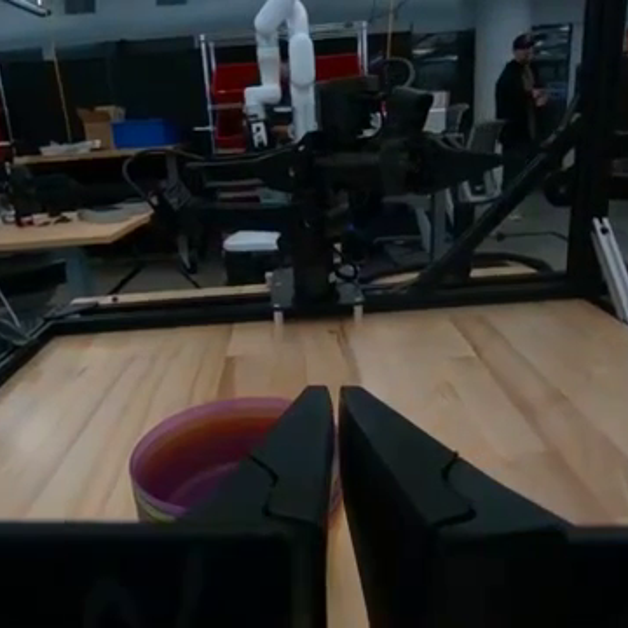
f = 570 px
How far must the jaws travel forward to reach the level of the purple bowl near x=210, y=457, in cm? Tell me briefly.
22.1cm.
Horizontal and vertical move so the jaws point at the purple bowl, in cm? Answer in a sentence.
The offset is 6.5cm left and 15.7cm down.
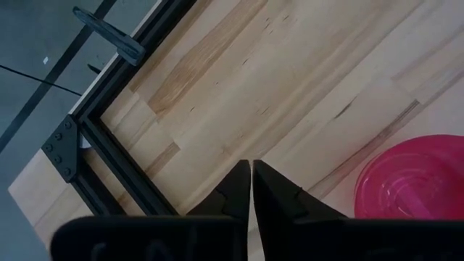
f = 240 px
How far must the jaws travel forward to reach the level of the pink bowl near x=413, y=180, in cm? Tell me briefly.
9.0cm.
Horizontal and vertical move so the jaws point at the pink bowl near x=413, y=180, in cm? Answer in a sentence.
The offset is 15.5cm right and 5.9cm down.
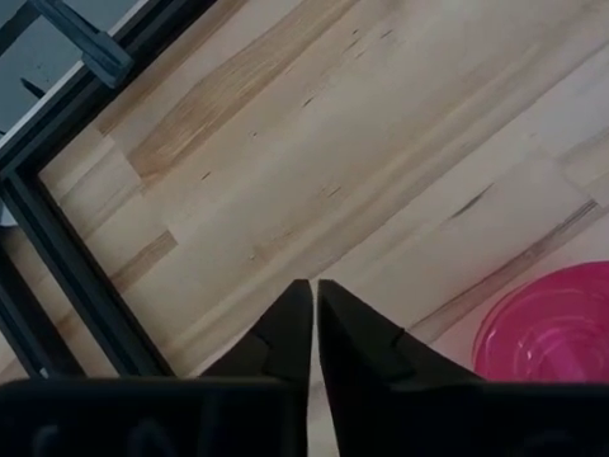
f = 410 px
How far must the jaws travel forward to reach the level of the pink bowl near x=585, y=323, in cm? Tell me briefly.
9.3cm.
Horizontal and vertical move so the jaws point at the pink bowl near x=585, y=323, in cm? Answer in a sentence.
The offset is 15.2cm right and 6.5cm down.
